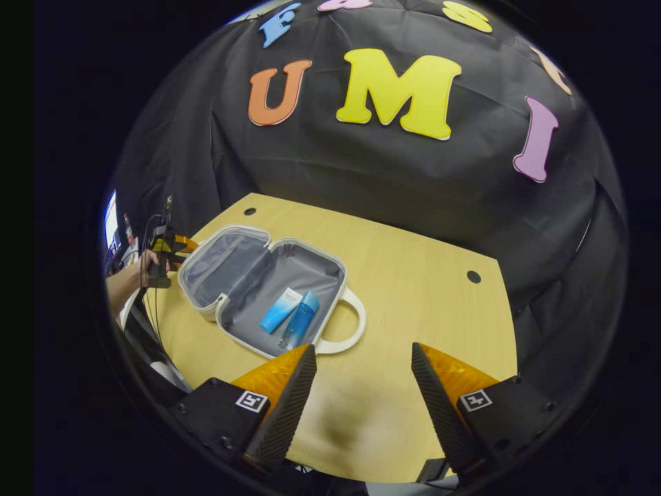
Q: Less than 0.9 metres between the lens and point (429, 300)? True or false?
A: True
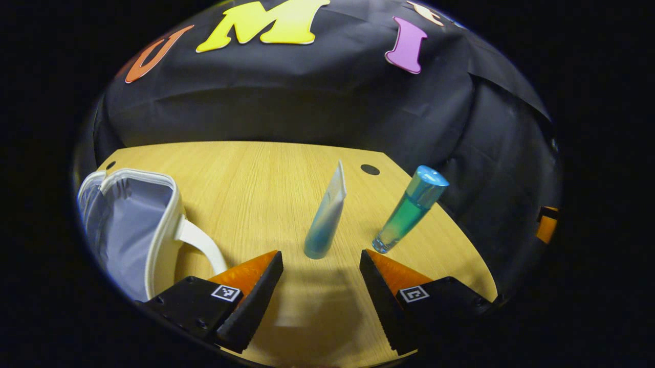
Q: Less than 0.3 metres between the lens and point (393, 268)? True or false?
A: True
